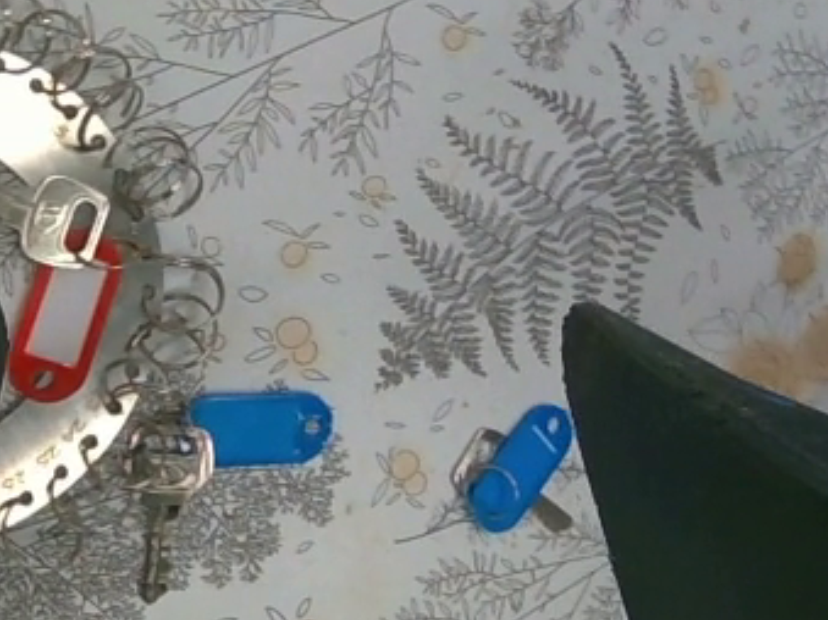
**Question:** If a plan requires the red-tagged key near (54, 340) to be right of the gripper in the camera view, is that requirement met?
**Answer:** no

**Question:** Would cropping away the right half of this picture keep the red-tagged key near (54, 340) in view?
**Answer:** yes

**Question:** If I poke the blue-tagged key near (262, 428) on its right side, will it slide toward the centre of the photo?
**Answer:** no

